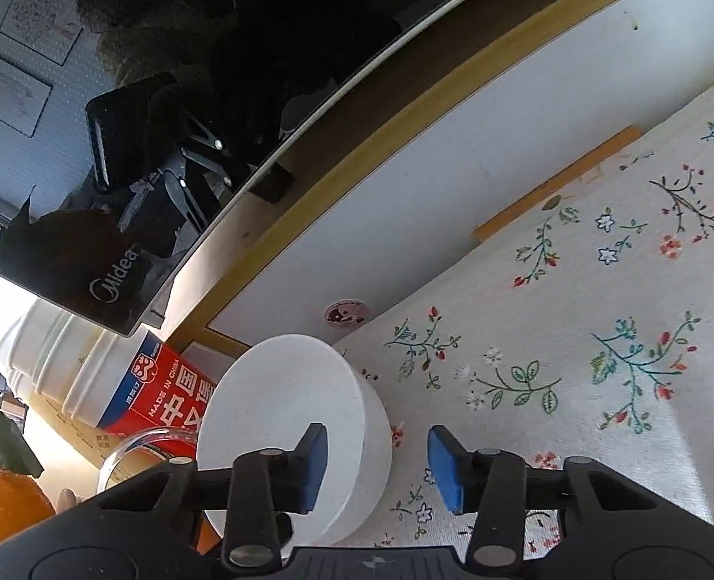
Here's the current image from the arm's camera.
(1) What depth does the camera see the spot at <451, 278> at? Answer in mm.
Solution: 213mm
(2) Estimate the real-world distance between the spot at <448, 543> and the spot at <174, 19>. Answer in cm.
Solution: 21.9cm
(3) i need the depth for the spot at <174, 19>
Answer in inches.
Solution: 4.0in
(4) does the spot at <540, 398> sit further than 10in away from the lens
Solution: no
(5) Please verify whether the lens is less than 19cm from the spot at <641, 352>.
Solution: yes
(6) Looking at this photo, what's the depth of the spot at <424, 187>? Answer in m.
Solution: 0.206m
